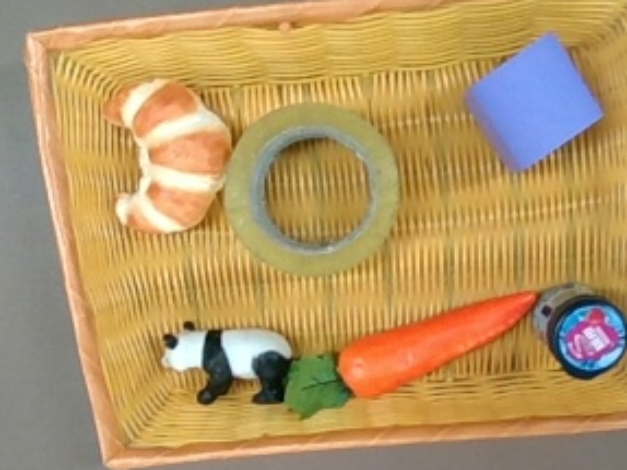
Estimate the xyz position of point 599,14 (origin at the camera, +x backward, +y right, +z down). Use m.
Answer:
(-0.544, 0.180, -0.137)

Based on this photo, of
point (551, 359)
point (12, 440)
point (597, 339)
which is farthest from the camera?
point (12, 440)

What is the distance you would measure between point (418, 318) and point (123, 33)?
0.878 ft

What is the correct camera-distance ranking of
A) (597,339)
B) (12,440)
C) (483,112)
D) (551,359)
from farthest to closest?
(12,440) > (551,359) > (483,112) > (597,339)

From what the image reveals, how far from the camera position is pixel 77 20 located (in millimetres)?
619

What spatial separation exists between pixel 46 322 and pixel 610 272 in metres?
0.41

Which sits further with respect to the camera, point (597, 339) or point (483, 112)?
point (483, 112)

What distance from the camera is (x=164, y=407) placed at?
0.60 metres

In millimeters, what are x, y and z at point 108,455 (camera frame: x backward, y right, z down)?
(-565, -138, 149)

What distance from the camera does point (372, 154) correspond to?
556mm

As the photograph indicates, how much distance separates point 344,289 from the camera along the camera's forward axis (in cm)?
60.5

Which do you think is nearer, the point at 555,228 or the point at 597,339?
the point at 597,339

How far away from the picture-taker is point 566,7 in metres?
0.54

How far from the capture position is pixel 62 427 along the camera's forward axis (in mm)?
631

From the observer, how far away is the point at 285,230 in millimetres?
608

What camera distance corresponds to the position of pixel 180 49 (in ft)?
1.87

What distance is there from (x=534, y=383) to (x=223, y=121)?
0.924ft

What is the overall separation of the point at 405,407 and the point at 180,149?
22.7 centimetres

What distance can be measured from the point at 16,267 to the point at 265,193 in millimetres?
190

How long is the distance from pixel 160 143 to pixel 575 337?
29.0 cm

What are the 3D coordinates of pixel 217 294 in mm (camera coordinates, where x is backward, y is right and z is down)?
(-614, -68, 43)

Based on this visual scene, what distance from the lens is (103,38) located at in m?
0.56
